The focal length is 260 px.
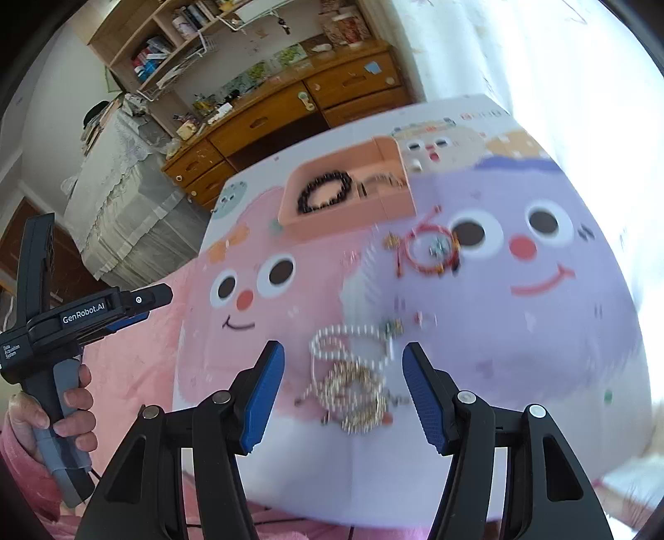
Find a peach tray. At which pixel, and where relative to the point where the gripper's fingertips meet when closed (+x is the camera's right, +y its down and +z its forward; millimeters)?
(332, 227), offset (-15, -112, 196)

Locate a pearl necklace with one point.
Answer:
(353, 345)

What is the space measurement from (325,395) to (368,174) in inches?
12.36

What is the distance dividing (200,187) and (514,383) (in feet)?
4.686

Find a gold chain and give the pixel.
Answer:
(357, 395)

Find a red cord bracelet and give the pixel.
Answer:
[430, 249]

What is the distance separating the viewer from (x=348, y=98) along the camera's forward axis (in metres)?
0.787

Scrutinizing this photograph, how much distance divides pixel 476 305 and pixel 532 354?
78 mm

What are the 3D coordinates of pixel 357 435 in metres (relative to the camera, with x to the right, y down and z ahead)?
(0.014, 0.146, 0.217)

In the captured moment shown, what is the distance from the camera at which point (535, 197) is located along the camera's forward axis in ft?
0.789

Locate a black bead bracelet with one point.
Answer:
[325,192]

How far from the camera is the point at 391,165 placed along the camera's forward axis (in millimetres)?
355

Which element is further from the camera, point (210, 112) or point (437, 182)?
point (210, 112)

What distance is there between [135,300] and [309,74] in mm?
948

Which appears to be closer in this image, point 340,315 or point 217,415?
point 217,415

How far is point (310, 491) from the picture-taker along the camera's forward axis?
203 mm

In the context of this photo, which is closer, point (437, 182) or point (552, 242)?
point (552, 242)

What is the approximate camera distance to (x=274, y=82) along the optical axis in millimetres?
800

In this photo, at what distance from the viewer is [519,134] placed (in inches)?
11.42

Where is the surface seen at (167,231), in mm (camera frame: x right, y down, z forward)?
(-1029, -315, 1202)

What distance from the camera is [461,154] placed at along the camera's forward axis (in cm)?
31.6

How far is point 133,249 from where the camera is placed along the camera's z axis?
4.161ft
